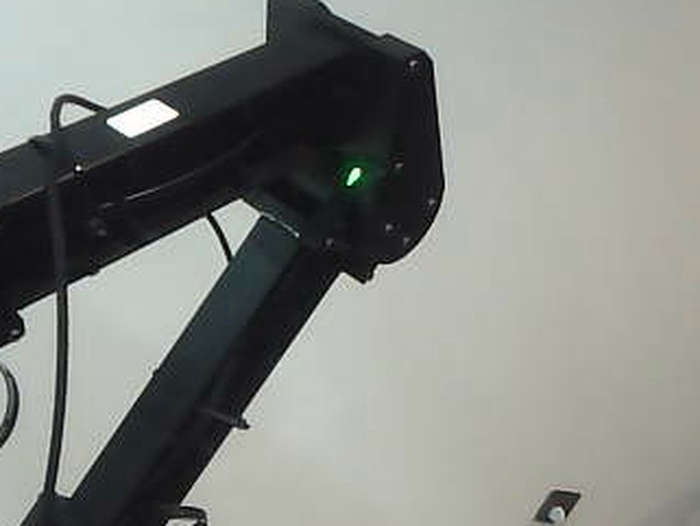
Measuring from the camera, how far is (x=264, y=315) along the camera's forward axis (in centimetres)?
50.3

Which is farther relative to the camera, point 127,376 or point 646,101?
point 646,101

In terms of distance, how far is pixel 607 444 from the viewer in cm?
215.1

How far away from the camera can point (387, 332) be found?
170.2 centimetres

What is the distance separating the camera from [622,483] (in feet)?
7.394

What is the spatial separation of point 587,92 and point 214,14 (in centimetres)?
64.7

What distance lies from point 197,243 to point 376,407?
544 millimetres

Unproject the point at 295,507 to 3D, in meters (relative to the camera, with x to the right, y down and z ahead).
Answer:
(-0.101, 0.461, 1.836)

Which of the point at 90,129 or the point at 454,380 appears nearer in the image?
the point at 90,129

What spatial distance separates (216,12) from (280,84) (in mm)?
867

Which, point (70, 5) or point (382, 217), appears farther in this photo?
point (70, 5)

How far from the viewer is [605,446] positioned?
215.0 cm

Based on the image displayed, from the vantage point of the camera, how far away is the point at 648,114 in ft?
5.582

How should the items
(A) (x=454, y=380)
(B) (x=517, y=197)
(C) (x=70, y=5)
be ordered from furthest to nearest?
(A) (x=454, y=380) > (B) (x=517, y=197) > (C) (x=70, y=5)

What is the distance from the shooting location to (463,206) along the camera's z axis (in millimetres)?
1630

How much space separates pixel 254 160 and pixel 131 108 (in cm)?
5.9

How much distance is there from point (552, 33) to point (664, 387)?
90.3 centimetres

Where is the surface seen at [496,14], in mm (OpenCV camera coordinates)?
(202, -347, 1470)

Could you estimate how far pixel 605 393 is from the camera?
2.053 m

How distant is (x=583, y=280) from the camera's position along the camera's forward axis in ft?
6.026

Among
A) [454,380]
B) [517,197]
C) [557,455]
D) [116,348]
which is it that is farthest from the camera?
[557,455]

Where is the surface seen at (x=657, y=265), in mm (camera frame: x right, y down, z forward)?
(561, 8, 1903)

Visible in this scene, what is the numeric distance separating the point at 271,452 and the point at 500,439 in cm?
50.7
